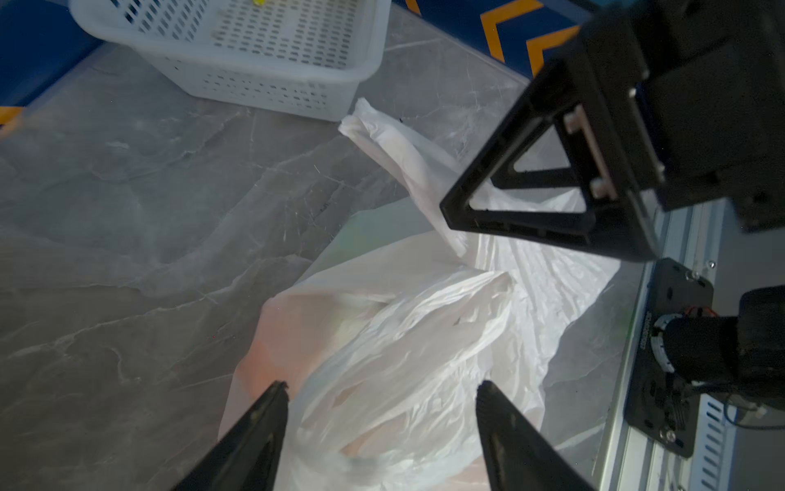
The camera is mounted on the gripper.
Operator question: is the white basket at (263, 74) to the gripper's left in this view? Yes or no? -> Yes
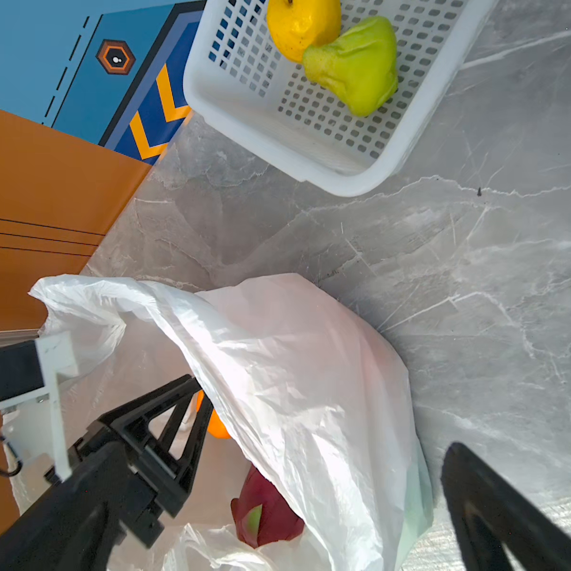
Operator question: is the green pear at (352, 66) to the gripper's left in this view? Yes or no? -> No
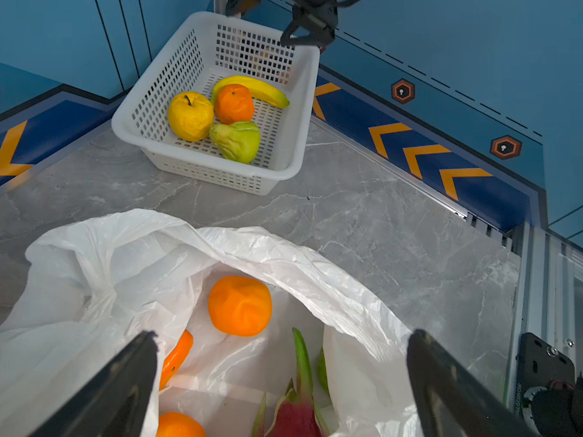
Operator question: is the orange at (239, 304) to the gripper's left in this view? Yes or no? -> Yes
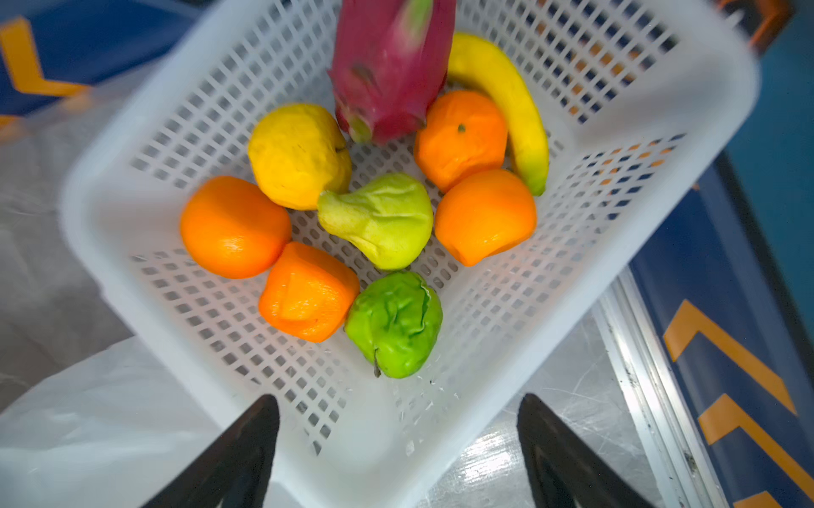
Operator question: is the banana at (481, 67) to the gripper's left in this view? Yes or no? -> No
